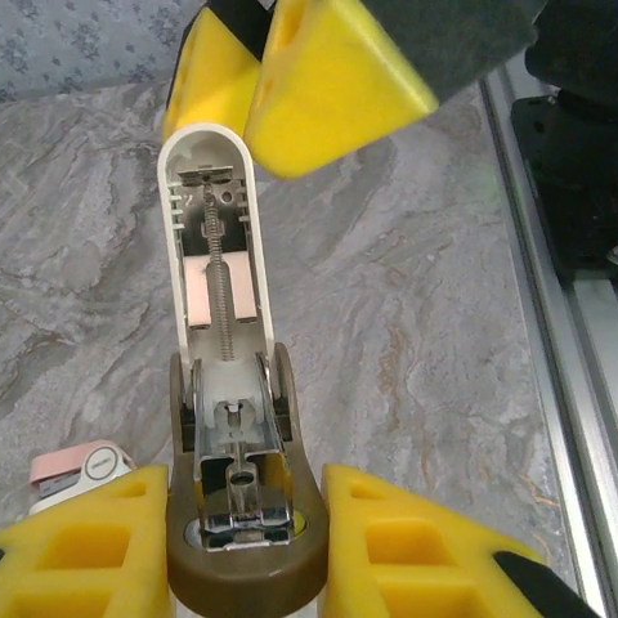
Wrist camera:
On the wrist cam picture, the stapler near (218, 258) is away from where the fingers aim, vertically, by 3.2 cm up.
In the photo, the metal rail near (581, 386) is found to the right of the gripper.
The left/right displacement of the stapler near (218, 258) relative to the tool tip is 0.7 cm to the left.
